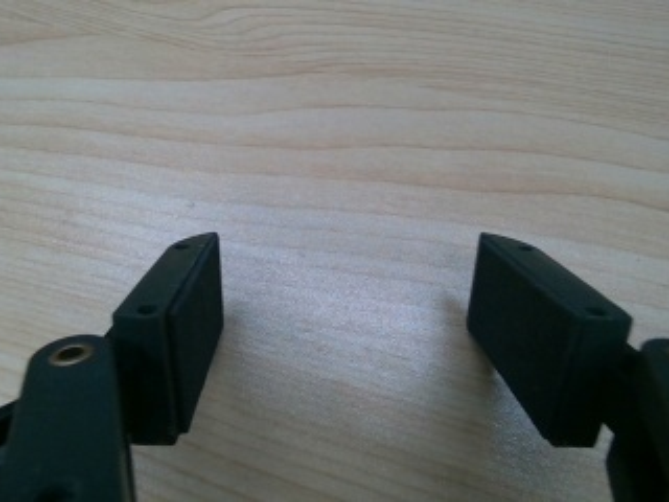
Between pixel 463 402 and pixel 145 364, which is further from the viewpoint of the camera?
pixel 463 402

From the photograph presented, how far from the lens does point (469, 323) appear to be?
0.11 metres

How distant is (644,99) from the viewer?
6.07 inches

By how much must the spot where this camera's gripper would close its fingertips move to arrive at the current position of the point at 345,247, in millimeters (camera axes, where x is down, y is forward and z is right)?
(-7, 11, 1)

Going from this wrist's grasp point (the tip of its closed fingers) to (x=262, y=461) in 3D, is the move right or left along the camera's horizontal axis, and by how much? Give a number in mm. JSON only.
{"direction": "left", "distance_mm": 18}

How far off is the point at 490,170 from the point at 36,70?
15.5cm

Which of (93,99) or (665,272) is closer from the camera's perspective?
(665,272)

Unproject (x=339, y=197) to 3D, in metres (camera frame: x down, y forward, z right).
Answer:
(-0.015, 0.131, 0.001)

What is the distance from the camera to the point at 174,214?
126 mm

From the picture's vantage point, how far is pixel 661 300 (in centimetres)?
12.1

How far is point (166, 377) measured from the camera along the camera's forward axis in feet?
0.22

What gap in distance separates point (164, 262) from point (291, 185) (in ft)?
0.19

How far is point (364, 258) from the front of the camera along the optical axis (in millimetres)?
122

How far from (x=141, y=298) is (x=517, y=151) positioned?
0.390 feet

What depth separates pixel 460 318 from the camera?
0.379 feet

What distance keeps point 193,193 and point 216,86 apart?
4.3 cm

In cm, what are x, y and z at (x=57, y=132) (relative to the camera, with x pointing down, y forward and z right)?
(-3.7, 13.8, -8.7)

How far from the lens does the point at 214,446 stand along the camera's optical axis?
0.10 metres

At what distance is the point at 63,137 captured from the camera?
0.14 metres

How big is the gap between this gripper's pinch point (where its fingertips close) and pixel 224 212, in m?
0.04

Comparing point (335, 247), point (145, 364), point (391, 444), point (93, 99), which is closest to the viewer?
point (145, 364)

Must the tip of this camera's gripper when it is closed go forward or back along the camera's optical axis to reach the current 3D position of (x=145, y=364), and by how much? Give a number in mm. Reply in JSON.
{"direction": "back", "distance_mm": 47}

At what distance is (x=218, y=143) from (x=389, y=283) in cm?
6.8

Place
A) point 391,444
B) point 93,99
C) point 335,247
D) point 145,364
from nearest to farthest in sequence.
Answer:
1. point 145,364
2. point 391,444
3. point 335,247
4. point 93,99

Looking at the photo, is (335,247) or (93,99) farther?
(93,99)

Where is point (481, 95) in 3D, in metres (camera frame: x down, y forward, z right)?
(-0.052, 0.153, 0.049)

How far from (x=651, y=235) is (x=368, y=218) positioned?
78 millimetres
